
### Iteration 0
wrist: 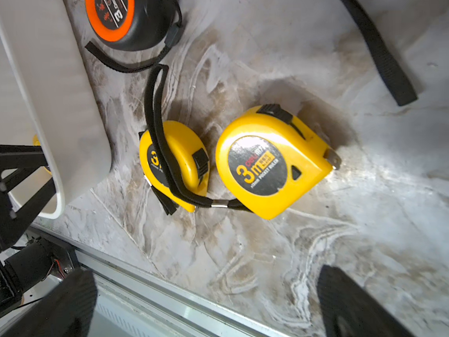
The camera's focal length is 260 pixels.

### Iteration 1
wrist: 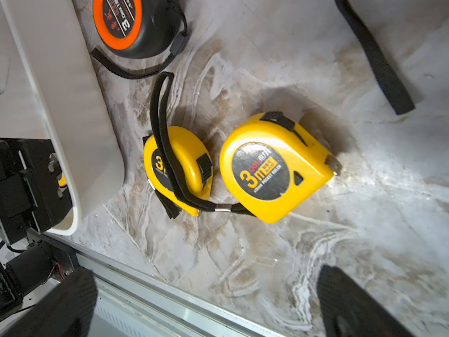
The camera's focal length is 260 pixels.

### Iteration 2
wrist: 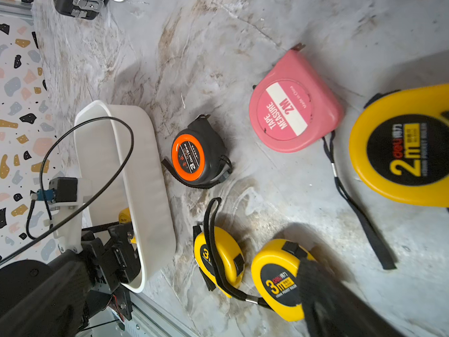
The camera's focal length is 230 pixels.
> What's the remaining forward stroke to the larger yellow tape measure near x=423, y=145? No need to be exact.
40 millimetres
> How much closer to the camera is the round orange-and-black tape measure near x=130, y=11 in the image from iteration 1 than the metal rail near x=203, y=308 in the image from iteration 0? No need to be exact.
100 millimetres
